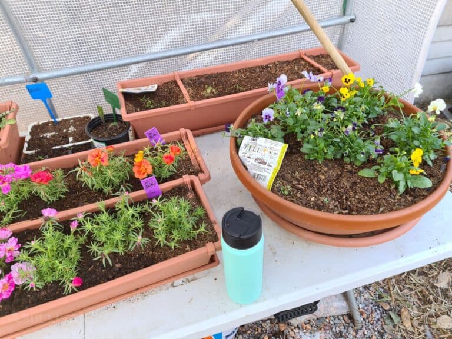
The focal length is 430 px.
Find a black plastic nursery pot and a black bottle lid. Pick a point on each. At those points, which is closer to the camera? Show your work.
Black plastic nursery pot: pixel (110, 139), depth ≈ 111.4 cm
Black bottle lid: pixel (241, 228), depth ≈ 73.5 cm
Comparison: 73.5 < 111.4
Answer: black bottle lid
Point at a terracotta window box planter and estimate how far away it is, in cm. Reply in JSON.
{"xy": [213, 106], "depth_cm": 119.9}
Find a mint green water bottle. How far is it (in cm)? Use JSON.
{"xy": [242, 254], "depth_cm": 74.7}
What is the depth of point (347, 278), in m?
0.893
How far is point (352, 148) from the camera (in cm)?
94.9
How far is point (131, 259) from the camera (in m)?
0.872
